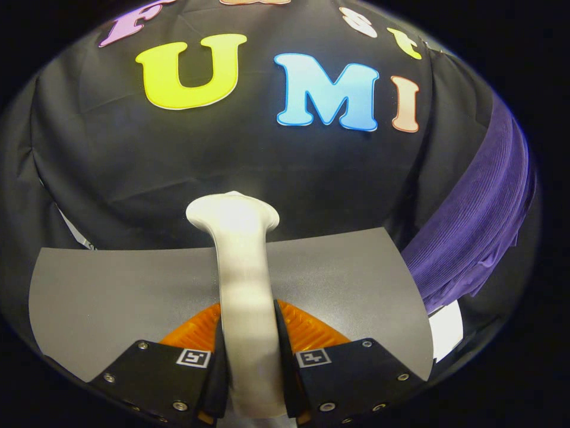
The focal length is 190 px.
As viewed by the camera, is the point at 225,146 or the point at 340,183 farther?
the point at 340,183

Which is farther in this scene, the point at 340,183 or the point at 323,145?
the point at 340,183

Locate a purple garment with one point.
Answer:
(480, 220)

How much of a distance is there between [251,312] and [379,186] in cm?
94.8

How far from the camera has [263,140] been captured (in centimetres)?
56.1

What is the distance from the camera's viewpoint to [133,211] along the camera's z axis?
53.1 cm

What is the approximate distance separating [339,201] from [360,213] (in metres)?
0.191

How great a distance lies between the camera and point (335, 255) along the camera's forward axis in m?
0.201

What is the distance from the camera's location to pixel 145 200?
52.7 cm

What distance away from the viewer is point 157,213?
1.900 feet

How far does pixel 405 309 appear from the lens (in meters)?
0.156

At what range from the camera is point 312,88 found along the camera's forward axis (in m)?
0.475

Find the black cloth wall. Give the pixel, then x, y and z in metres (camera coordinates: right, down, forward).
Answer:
(136, 160), at (-0.426, -0.189, 0.429)

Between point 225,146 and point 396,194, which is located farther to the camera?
point 396,194

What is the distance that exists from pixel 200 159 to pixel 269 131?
23.0 centimetres

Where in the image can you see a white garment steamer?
(243,279)

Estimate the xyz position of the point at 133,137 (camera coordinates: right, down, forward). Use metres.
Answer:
(-0.408, -0.257, 0.380)

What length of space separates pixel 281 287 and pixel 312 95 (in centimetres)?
60.1

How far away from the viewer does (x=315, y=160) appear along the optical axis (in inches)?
26.48

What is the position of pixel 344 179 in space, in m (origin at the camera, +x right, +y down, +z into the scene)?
(0.250, -0.165, 0.778)
